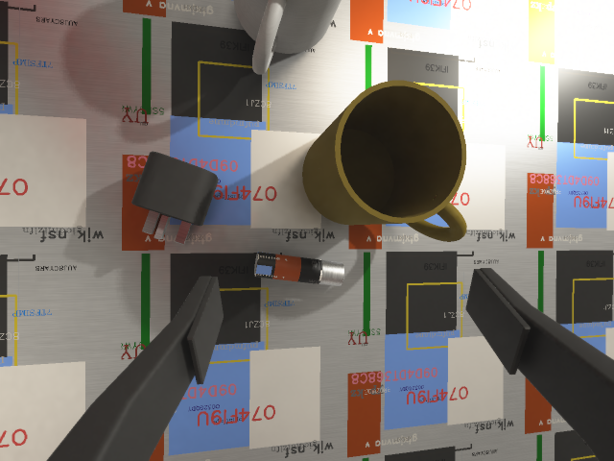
Q1. Give me the side offset to the plug, measured from the fingertips. (Unit: m) No need to be exact.
A1. Left: 0.10 meters

Q2. In this wrist-cam shot, is the battery right of the fingers? Answer yes or no.
A2. No

Q3. Checking alignment with the mug at pixel <390, 161>: does the arm go left or right?
A3. Right

Q4. How far up or down in the gripper frame must the TCP shift to be aligned with the plug, in m? No need to be exact.
A4. Up: 0.01 meters

Q5. distance from fingertips to the spot at pixel <237, 336>, in m? No need to be exact.
A5. 0.15 meters

